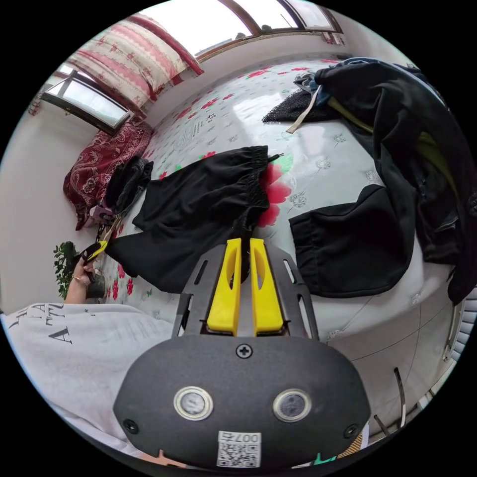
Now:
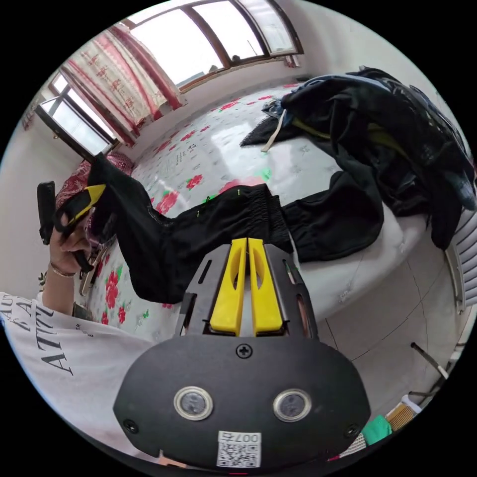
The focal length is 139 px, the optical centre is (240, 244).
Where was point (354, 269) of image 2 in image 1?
[354, 311]
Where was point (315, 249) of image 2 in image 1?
[318, 281]
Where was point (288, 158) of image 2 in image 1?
[318, 145]
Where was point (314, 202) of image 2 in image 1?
[333, 216]
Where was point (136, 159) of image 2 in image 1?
[156, 125]
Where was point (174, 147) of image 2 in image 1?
[193, 115]
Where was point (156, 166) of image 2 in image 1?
[174, 135]
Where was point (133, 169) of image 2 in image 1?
[153, 135]
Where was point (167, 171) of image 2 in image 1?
[182, 143]
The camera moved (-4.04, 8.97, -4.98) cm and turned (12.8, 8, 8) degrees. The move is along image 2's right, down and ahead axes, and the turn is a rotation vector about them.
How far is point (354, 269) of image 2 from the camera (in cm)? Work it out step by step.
Match in image 1: (354, 311)
Lens distortion: too large to triangulate
Depth by eye: about 24.7 cm
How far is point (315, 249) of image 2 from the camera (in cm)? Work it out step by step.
Match in image 1: (318, 281)
Lens distortion: too large to triangulate
Depth by eye: about 27.8 cm
